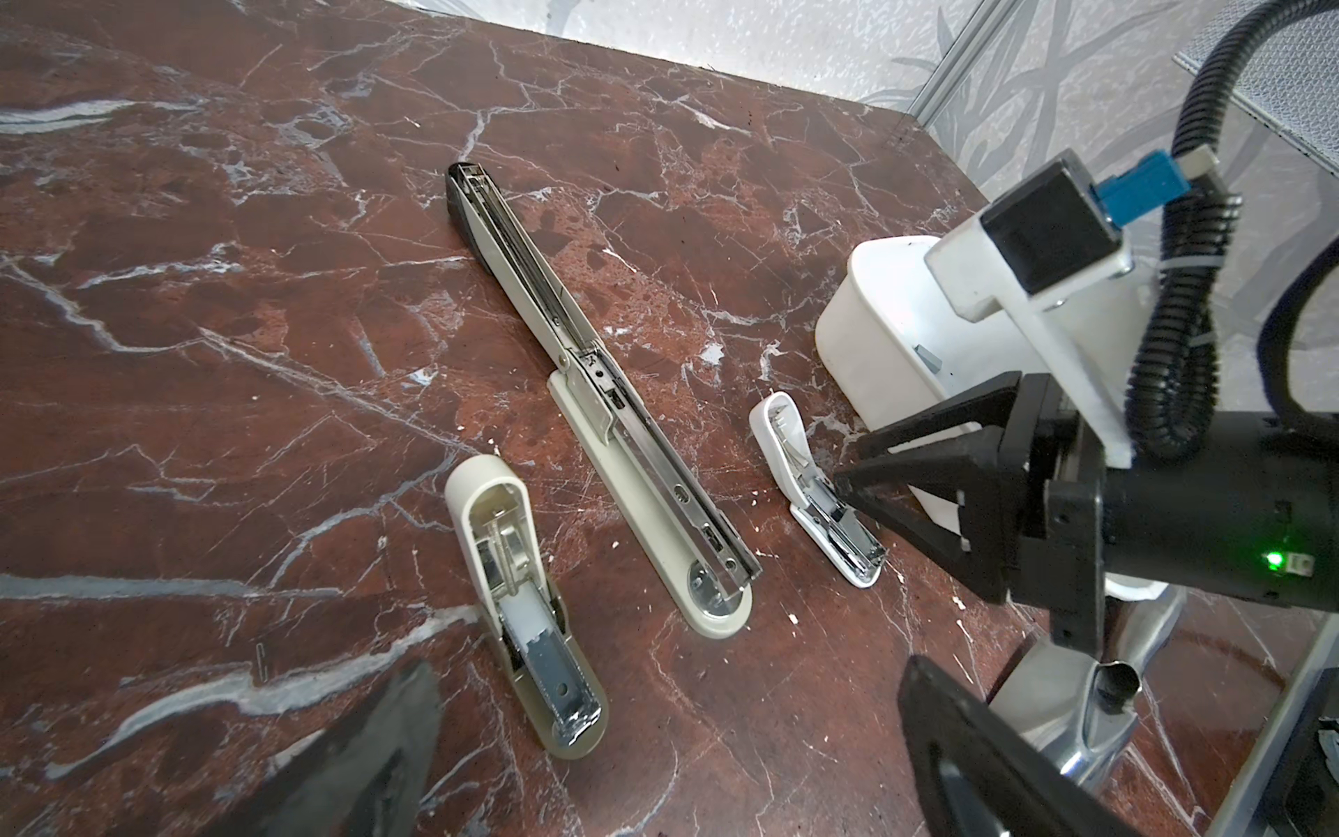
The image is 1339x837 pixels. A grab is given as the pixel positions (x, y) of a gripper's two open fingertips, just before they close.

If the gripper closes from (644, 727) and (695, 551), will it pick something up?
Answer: No

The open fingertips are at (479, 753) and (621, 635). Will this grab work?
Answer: Yes

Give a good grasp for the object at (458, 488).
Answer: [[434, 490], [563, 533]]

